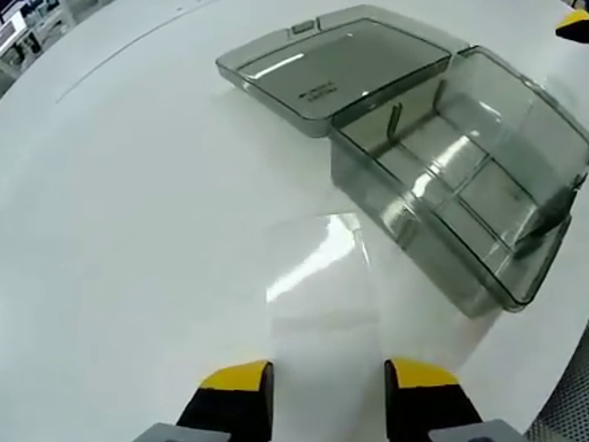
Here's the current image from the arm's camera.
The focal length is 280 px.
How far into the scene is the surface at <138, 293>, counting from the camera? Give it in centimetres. 14.1 centimetres
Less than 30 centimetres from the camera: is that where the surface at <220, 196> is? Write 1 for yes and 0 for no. 1
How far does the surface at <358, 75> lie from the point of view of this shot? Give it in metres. 0.161 metres
